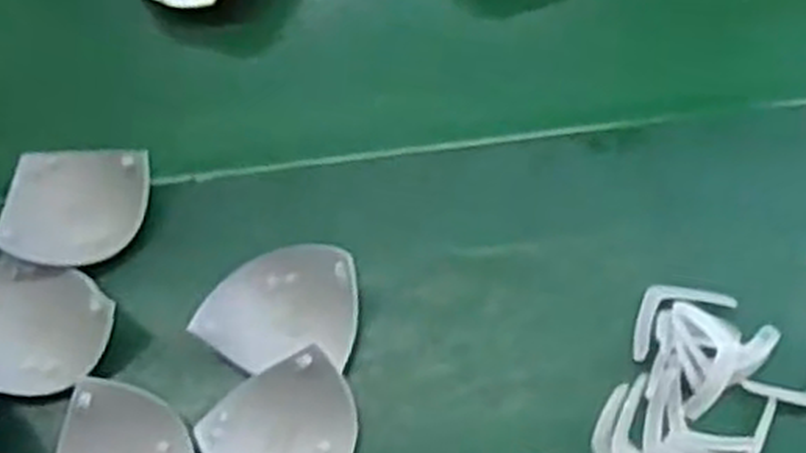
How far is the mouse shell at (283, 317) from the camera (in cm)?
39.0
